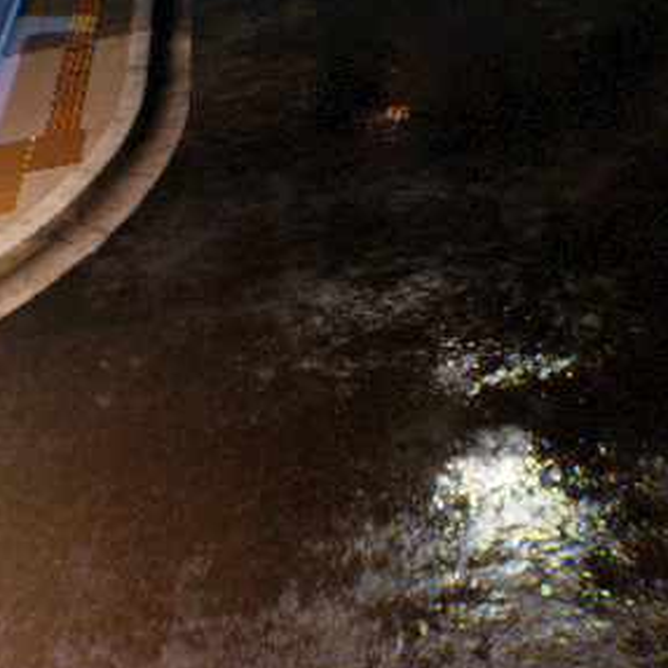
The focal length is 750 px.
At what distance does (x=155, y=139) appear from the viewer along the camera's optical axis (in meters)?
6.51

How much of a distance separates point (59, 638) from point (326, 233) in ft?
10.2

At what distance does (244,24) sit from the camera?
7.66 m

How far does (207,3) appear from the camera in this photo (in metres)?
8.07

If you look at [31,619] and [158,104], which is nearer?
[31,619]

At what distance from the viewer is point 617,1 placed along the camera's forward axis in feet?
23.2

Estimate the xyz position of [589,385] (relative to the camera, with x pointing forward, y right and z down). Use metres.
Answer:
(4.54, 1.46, 0.26)

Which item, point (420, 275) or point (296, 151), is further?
point (296, 151)

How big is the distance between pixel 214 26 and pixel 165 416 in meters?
4.88

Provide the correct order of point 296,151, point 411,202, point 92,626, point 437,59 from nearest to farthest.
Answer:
point 92,626
point 411,202
point 296,151
point 437,59

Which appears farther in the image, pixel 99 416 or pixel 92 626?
pixel 99 416

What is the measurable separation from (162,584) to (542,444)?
7.15 ft

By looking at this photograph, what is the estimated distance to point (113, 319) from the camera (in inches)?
206

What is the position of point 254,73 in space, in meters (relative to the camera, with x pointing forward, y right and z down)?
(7.03, -0.79, -2.57)

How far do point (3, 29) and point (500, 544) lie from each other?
7361 millimetres

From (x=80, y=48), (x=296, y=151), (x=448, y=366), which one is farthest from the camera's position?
(x=80, y=48)

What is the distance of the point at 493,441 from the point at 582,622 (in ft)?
3.23

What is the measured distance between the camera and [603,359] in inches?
182

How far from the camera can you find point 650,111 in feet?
19.7

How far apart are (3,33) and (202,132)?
3.18 meters

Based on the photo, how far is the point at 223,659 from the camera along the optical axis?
382 cm

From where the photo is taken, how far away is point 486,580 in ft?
12.9

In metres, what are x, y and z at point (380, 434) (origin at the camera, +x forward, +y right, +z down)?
(4.48, 0.25, 0.55)
